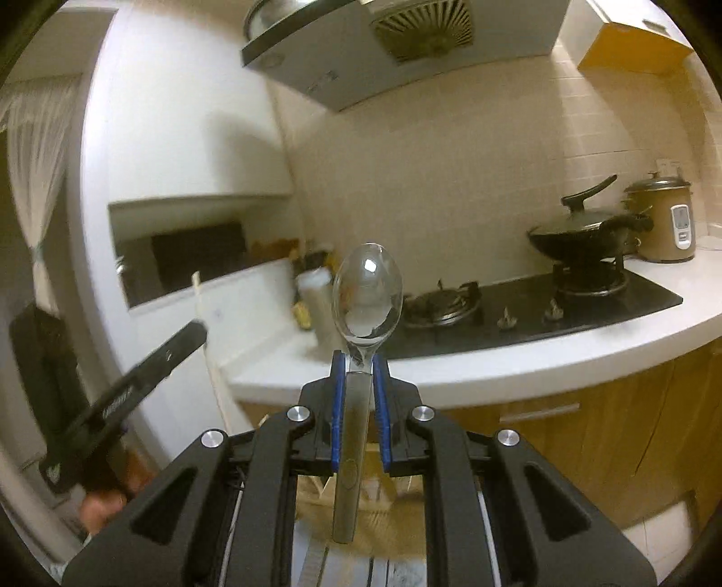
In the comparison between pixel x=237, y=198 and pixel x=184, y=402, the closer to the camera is pixel x=184, y=402.
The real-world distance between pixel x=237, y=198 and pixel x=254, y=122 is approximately 14 inches.
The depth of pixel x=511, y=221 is 31 inches.
